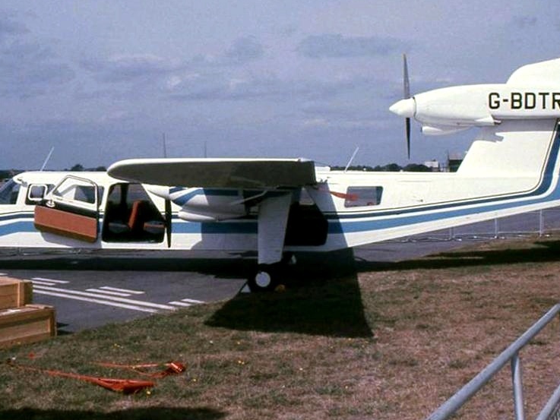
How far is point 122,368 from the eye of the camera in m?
7.84

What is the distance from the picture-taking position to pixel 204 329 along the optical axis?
9.81 metres

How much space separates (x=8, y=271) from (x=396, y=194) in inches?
358

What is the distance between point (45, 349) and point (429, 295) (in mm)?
6537

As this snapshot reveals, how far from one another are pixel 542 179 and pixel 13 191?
11.6 m

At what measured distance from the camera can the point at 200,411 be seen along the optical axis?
642cm

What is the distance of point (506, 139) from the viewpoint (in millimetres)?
14856

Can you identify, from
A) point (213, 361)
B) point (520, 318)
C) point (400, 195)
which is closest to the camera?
point (213, 361)

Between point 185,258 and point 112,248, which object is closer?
point 112,248

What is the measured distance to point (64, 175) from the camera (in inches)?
596

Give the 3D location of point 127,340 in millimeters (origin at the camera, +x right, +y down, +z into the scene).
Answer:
(-2025, 1732, 9133)

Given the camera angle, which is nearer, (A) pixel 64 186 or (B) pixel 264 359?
(B) pixel 264 359

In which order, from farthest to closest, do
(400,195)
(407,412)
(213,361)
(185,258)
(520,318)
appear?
(185,258)
(400,195)
(520,318)
(213,361)
(407,412)

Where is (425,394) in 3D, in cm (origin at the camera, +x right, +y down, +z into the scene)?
(143, 181, 680)

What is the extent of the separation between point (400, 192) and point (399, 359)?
707 centimetres

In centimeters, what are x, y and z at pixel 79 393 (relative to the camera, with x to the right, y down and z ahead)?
(-203, 186, 697)

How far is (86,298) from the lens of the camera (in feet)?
41.3

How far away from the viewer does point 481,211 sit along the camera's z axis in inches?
576

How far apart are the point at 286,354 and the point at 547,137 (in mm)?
9069

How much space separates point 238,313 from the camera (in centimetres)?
1106

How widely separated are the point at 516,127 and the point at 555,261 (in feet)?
10.8

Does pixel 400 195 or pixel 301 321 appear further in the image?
pixel 400 195

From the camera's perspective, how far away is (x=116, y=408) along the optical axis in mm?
6508
